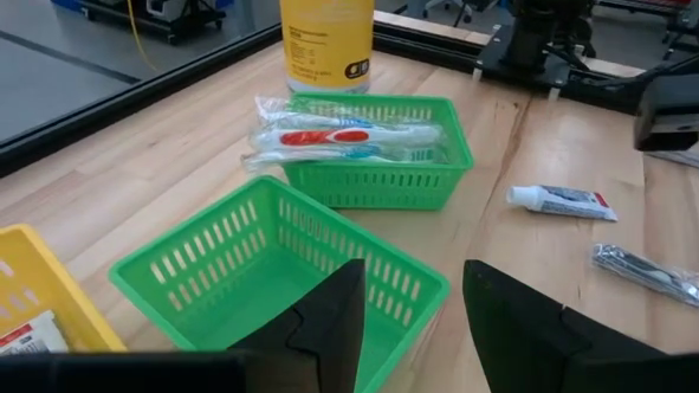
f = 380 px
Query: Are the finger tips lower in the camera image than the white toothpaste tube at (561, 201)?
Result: Yes.
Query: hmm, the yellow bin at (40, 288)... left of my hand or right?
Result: I'd say left.
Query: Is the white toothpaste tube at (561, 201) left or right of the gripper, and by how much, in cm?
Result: Just about 14.7 centimetres to the right.
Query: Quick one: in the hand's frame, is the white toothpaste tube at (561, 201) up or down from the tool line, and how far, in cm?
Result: The gripper should go 5.0 centimetres down.
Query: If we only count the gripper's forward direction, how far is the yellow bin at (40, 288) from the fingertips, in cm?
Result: 10.5 centimetres in the pointing direction.
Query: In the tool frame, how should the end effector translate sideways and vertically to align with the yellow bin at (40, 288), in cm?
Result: It's 21.9 centimetres to the left and 6.7 centimetres down in the gripper's frame.
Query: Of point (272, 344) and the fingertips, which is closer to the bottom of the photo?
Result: Point (272, 344) is closer to the bottom edge than the fingertips.
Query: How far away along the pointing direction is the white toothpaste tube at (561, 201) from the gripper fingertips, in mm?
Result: 223 millimetres or so.
